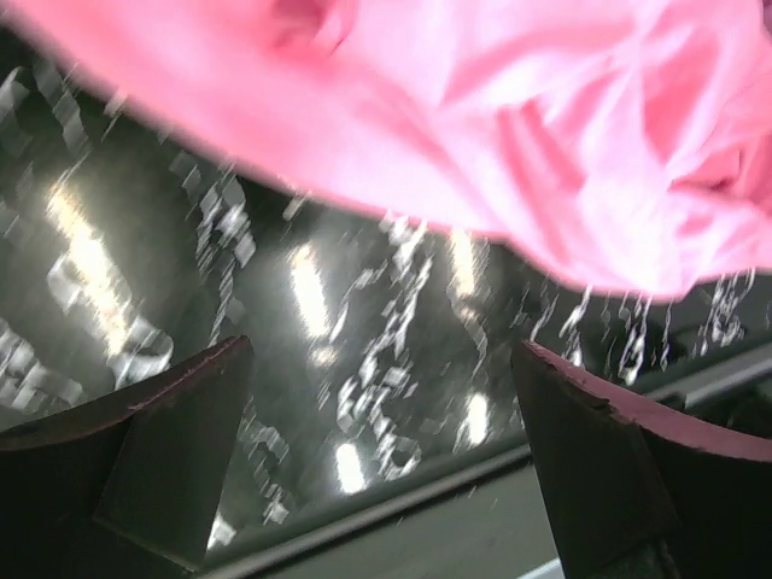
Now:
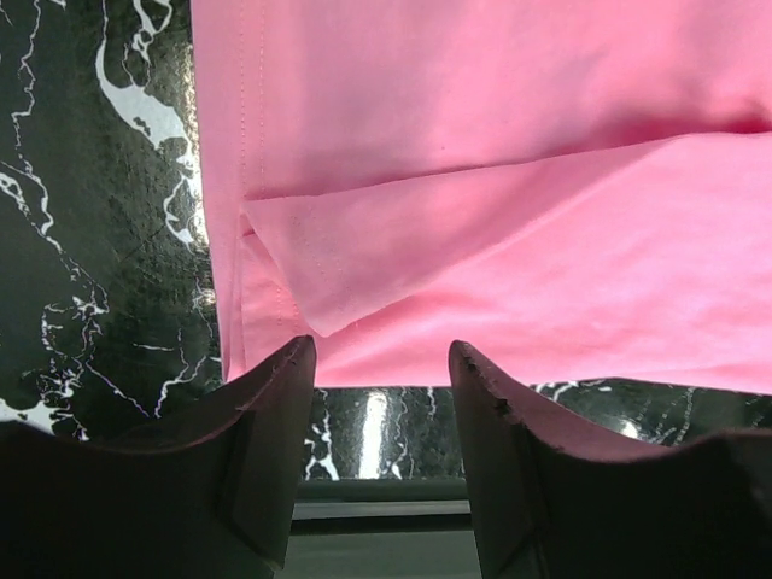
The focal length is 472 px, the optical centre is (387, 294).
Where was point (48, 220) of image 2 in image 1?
out of view
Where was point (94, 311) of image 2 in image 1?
out of view
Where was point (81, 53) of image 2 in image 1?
out of view
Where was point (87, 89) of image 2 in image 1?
out of view
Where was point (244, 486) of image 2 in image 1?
on the gripper
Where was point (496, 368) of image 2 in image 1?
on the gripper
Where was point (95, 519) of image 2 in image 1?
on the gripper
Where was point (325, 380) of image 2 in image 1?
hidden
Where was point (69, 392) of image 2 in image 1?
out of view
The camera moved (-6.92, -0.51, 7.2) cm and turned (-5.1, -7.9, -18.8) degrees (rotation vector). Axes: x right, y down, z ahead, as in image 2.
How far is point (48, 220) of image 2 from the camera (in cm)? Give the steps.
In image 1: out of view, so can't triangulate
Estimated depth ~ 16.9 cm
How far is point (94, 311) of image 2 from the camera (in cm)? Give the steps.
In image 1: out of view, so can't triangulate
Estimated depth ~ 18.7 cm
